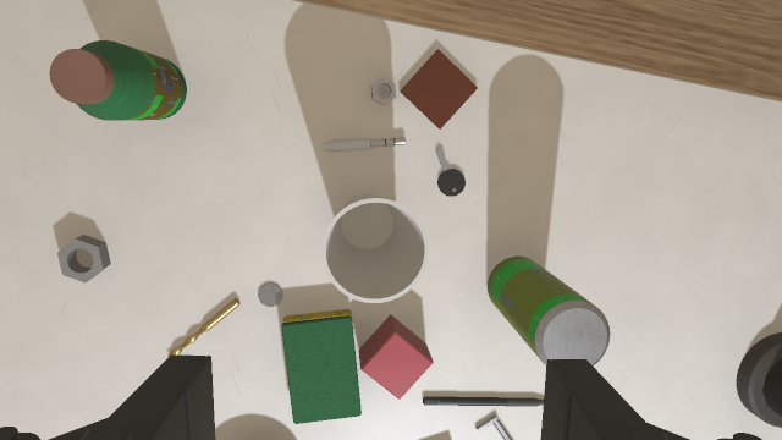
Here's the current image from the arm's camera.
In my own camera frame, to point at the plug I have to go up.
Distance from the fingertips to the bottle: three hundred millimetres.
Centering the tool tip on the key seen at 449,177 calls for a sideways translation of fifty-seven millimetres right.
Comparing distances from the fingertips to the can and to the nut seen at 391,88, the shorter one belongs to the can.
In this image, the depth of the plug is roughly four hundred eighty millimetres.
According to the wrist camera, the tile seen at 439,89 sits relative to the claw's center line at sixty-nine millimetres up.
